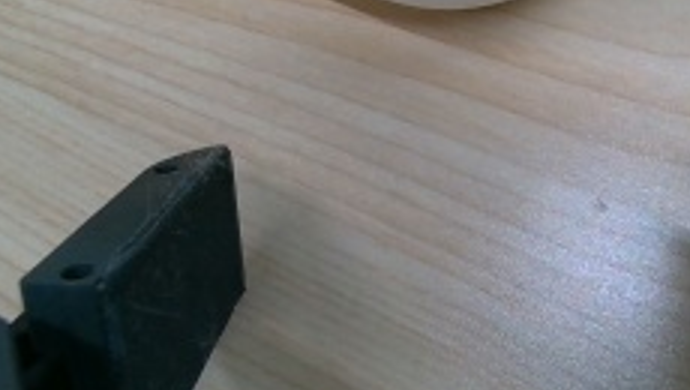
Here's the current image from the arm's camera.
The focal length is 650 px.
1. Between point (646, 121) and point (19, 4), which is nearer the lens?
point (646, 121)
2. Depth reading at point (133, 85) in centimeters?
12.3cm
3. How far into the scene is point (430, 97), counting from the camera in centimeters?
11.6cm
